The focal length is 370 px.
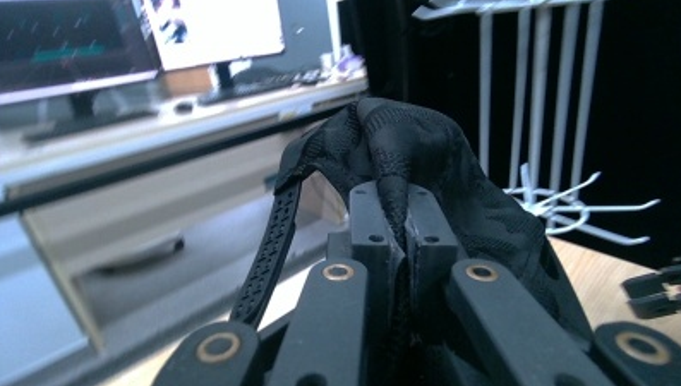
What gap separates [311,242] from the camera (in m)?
1.80

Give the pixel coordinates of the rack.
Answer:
(544, 98)

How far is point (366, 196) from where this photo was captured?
10.3 centimetres

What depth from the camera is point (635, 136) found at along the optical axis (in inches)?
41.32

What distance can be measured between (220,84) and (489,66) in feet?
3.89

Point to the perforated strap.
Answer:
(273,244)

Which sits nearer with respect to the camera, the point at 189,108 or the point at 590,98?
the point at 590,98

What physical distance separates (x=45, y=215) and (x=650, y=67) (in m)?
1.82

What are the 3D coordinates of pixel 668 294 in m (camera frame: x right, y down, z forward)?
(0.395, 0.122, 0.435)

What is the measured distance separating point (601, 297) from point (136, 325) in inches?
58.84

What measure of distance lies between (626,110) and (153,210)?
5.151ft

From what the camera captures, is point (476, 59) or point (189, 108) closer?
point (476, 59)

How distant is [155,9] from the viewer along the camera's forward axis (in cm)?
146.5

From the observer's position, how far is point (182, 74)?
5.515ft

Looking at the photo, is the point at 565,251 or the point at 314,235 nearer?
the point at 565,251

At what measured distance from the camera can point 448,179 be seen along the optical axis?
136mm

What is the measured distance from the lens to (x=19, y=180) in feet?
3.50

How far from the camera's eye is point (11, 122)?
1368 millimetres

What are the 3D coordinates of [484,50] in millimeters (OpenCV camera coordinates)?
(506, -500, 1289)
